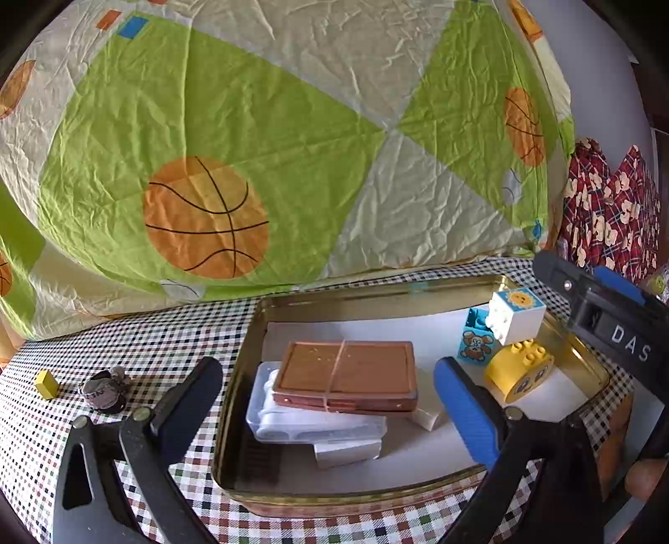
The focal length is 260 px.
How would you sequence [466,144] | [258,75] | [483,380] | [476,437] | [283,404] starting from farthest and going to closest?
[466,144], [258,75], [483,380], [283,404], [476,437]

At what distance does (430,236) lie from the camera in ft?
1.14

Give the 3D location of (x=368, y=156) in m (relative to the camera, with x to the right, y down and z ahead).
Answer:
(0.051, -0.158, 0.280)

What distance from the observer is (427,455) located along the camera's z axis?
0.449ft

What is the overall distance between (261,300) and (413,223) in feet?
0.74

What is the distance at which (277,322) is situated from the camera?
26.9 cm

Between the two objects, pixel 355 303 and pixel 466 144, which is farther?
pixel 466 144

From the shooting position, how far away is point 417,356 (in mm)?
225

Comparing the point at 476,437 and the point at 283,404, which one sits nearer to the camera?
the point at 476,437

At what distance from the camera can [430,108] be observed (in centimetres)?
26.5

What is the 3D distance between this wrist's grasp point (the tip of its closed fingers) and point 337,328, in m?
0.14

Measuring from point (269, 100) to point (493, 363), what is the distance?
1.100 ft

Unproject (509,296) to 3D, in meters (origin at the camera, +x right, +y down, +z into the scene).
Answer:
(0.143, 0.008, 0.163)

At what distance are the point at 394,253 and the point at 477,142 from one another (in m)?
0.23

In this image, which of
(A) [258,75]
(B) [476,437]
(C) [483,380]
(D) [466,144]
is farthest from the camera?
(D) [466,144]

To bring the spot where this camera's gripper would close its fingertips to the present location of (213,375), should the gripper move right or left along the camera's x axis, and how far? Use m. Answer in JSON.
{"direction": "left", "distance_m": 0.047}

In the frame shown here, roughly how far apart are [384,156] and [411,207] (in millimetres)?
79

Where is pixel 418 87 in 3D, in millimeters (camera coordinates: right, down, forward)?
(122, -265, 248)

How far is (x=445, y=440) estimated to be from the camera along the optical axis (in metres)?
0.14

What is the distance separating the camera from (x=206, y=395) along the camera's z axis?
86 mm

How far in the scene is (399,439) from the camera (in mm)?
151

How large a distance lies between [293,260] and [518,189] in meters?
0.42

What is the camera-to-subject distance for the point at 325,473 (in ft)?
0.44

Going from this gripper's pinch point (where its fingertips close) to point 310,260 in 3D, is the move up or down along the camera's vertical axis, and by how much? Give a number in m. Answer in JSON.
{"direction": "up", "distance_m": 0.068}

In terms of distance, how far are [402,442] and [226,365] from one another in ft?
0.60

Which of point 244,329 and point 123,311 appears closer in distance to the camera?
point 244,329

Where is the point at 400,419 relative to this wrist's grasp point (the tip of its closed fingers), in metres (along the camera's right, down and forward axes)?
(0.055, 0.064, 0.034)
